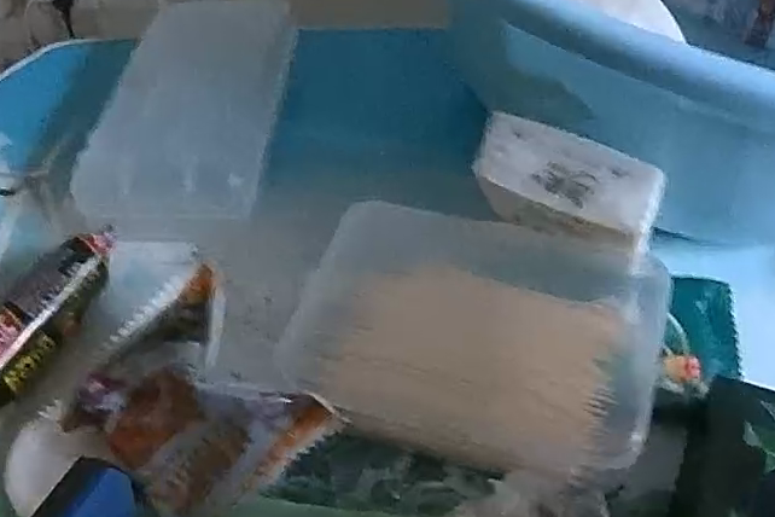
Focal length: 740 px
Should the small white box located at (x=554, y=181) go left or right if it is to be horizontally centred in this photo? left
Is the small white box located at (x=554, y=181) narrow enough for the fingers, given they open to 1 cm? nope
